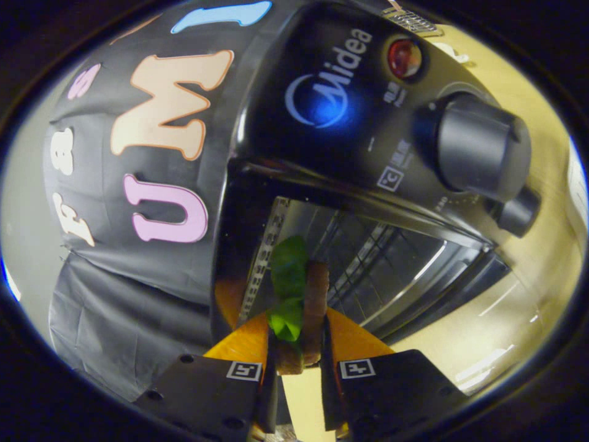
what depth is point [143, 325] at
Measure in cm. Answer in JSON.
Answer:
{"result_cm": 58.3}
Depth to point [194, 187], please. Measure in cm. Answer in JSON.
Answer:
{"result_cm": 55.0}
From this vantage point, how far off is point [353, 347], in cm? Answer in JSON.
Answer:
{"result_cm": 7.8}
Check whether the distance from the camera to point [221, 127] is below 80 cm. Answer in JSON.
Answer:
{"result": true}
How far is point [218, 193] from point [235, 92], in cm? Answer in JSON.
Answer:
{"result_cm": 34.5}
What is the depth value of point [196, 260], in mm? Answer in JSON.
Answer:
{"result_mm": 725}
